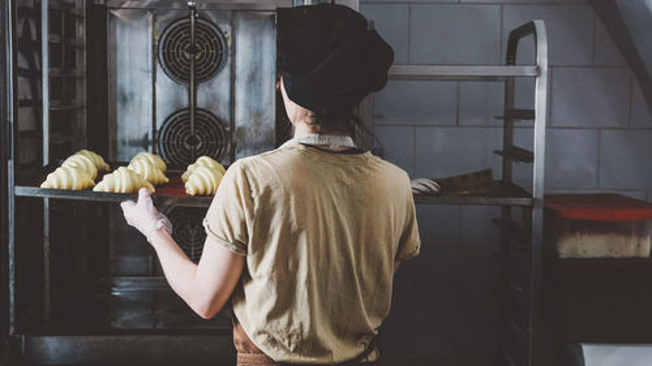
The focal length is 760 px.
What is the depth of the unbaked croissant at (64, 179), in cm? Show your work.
Endpoints: (43, 181), (95, 183)
Actual size: about 17.8 cm
Size in the image = sqrt((95 - 43)^2 + (183 - 181)^2) = 52 px
Distance = focal length * actual size / size in the image = 760 * 17.8 / 52 = 260.2 cm
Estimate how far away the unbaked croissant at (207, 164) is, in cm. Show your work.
Endpoints: (181, 177), (225, 168)
Actual size: about 16.7 cm
Size in the image = sqrt((225 - 181)^2 + (177 - 168)^2) = 45 px
Distance = focal length * actual size / size in the image = 760 * 16.7 / 45 = 282.0 cm
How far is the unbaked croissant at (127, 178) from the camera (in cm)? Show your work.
Endpoints: (92, 189), (154, 189)
Actual size: about 21.1 cm
Size in the image = 154 - 92 = 62 px
Distance = focal length * actual size / size in the image = 760 * 21.1 / 62 = 258.6 cm
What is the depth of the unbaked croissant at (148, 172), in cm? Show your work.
Endpoints: (132, 160), (165, 183)
Actual size: about 14.7 cm
Size in the image = sqrt((165 - 132)^2 + (183 - 160)^2) = 40 px
Distance = focal length * actual size / size in the image = 760 * 14.7 / 40 = 279.3 cm
